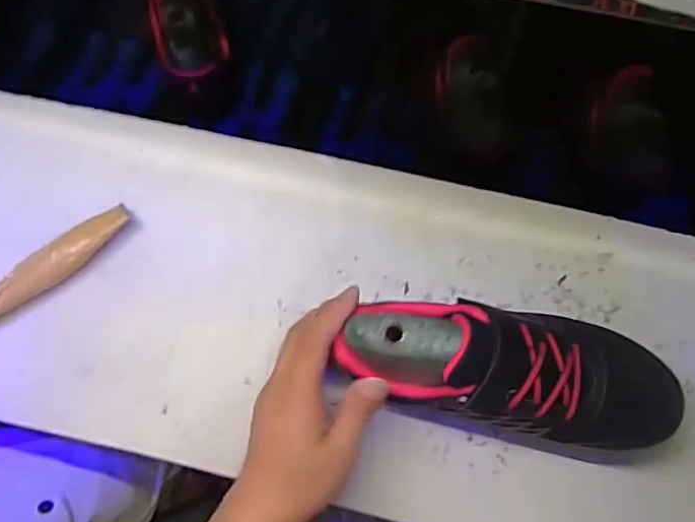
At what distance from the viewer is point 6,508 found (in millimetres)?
635

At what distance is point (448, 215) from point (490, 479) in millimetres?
211

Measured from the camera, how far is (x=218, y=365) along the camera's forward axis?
48.7 centimetres

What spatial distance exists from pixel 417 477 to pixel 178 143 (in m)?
0.351

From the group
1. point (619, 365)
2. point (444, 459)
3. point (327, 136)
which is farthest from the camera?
point (327, 136)

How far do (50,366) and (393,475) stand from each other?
285 mm

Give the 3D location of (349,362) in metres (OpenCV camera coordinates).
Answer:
(0.004, 0.068, 0.403)

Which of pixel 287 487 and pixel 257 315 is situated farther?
pixel 257 315

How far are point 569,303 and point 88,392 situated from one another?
38.3 centimetres

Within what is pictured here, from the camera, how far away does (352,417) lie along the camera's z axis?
15.60 inches

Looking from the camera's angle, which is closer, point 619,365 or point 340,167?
point 619,365

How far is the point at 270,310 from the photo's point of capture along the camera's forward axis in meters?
0.493

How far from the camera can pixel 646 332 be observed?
1.424ft

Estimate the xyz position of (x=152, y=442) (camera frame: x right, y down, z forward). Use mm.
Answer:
(-139, 135, 478)

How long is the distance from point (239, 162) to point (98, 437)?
0.794 ft

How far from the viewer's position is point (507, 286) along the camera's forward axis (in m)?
0.463

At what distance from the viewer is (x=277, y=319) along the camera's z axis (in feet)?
1.609

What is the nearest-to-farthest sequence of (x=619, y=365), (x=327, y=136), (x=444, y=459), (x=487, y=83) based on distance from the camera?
(x=619, y=365), (x=444, y=459), (x=487, y=83), (x=327, y=136)

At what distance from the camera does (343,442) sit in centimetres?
39.7

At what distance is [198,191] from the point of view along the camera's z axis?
533 mm

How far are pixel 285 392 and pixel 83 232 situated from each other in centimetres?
23.8

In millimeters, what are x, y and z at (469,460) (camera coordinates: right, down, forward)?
(92, 149, 429)

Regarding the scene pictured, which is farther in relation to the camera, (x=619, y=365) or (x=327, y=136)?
(x=327, y=136)
